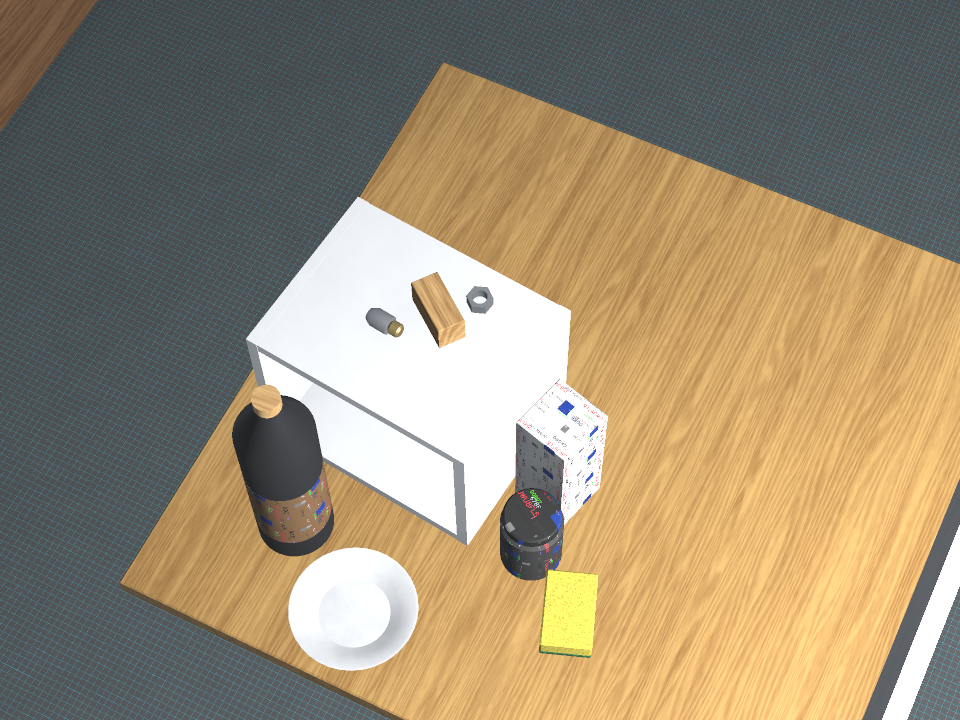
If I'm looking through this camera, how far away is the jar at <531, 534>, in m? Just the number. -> 1.99
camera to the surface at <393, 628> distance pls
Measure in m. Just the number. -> 2.05
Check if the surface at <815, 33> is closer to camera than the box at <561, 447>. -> no
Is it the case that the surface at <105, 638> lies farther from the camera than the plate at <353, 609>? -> yes
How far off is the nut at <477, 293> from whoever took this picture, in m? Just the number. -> 2.00
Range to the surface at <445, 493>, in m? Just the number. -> 2.12
